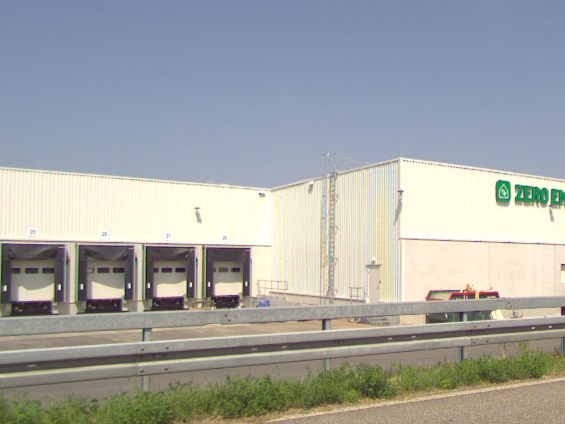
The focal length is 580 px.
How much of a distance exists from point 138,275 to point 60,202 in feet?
20.8

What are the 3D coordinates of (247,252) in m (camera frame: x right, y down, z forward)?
(-2.37, 2.83, 42.90)

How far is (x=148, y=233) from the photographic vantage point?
134ft

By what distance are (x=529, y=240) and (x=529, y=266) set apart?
154 centimetres

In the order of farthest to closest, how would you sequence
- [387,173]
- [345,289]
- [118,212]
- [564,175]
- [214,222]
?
[214,222], [118,212], [564,175], [345,289], [387,173]

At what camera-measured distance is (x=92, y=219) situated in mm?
39270

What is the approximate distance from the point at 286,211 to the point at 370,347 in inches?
1388

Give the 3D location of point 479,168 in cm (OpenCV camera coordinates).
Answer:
(1154, -248, 3314)

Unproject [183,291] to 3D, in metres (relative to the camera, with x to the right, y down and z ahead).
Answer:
(-6.62, 5.30, 41.26)

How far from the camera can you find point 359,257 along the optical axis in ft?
109

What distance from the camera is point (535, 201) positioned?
35271 mm

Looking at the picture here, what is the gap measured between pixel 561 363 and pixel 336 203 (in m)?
28.8

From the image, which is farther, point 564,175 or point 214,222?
point 214,222

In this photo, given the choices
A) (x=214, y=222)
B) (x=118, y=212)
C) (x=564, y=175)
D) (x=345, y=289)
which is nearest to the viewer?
(x=345, y=289)

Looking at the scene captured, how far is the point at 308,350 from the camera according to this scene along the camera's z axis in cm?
627

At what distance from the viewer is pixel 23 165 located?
124 ft

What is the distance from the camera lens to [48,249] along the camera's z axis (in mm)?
37500

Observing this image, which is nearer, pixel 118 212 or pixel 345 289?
pixel 345 289

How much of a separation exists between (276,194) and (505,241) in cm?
1706

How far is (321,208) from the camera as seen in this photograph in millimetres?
37423

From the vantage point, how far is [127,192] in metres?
40.4

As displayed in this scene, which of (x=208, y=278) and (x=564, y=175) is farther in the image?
(x=208, y=278)

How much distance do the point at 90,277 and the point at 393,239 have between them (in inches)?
790
